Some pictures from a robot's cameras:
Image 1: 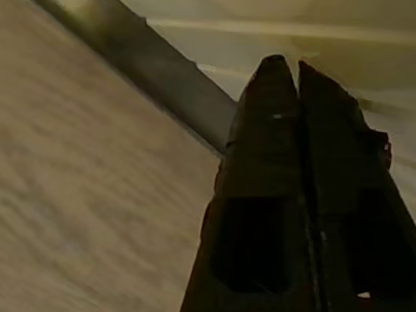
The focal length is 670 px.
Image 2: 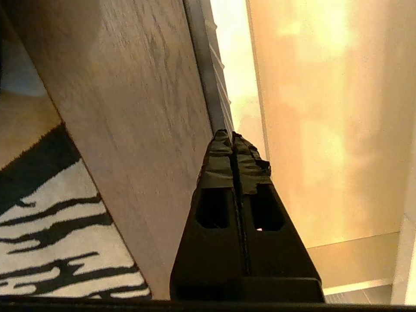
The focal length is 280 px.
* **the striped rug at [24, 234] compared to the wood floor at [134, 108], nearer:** The wood floor.
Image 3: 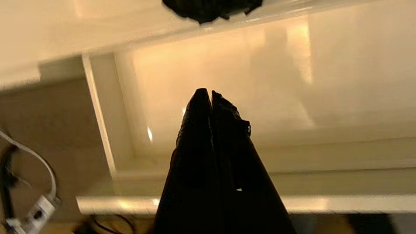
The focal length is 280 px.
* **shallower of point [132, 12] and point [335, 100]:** Point [132, 12].
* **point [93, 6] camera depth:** 286 millimeters.
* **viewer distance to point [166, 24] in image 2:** 527 millimeters.
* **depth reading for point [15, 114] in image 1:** 460 millimeters.
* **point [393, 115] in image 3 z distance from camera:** 376 millimeters.
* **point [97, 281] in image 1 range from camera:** 503 millimeters.
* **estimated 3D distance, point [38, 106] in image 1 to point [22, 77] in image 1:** 23 millimeters.
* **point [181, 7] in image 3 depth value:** 229 millimeters.
